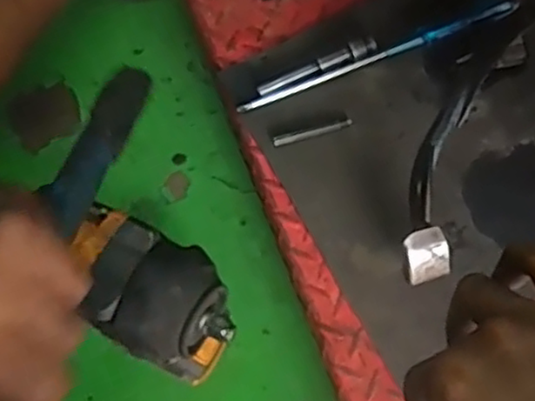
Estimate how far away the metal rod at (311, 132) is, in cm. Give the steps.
Edges: (272, 143), (350, 119)
Physical size ≈ 7.6 cm
Size in pixels = sqrt((350 - 272)^2 + (143 - 119)^2) = 82 px
Focal length ≈ 680 px
Depth = focal length * physical size / size in pixels = 680 * 7.6 / 82 = 63.0 cm
